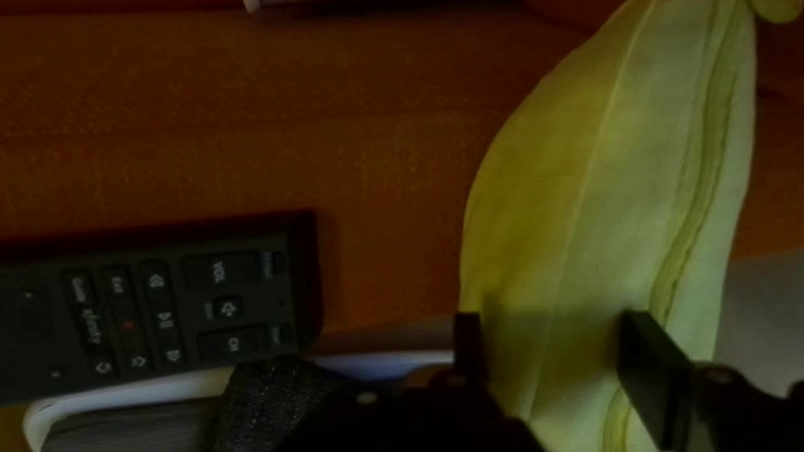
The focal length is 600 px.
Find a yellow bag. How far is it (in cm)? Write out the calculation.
Position in the image: (599, 197)
Edges: (476, 175), (732, 240)
Apparent size = sqrt((732 - 476)^2 + (240 - 175)^2) = 264 px
Real size ≈ 7.2 cm
Distance from the camera = focal length * real size / apparent size = 600 * 7.2 / 264 = 16.4 cm
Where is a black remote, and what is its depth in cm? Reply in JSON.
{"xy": [127, 312], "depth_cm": 15.7}
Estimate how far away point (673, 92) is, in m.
0.148
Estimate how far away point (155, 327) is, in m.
0.161
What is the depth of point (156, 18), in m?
0.288
